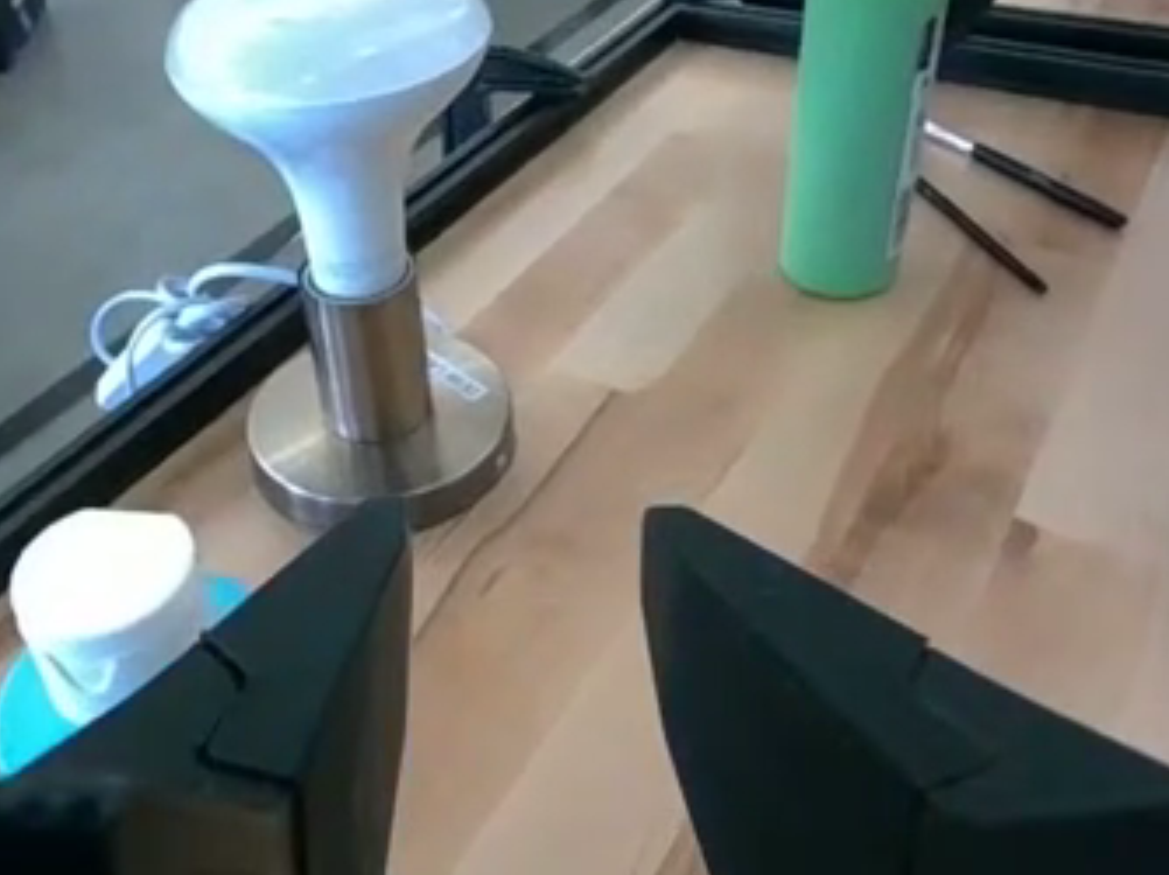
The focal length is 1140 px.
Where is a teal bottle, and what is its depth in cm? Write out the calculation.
Position in the image: (876, 5)
Edges: (798, 74), (927, 92)
Apparent size = sqrt((927 - 798)**2 + (92 - 74)**2) = 130 px
True size ~ 4.6 cm
Depth = focal length * true size / apparent size = 1140 * 4.6 / 130 = 40.3 cm
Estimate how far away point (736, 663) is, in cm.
8.1
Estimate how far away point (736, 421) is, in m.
0.418
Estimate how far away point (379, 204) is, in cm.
34.5
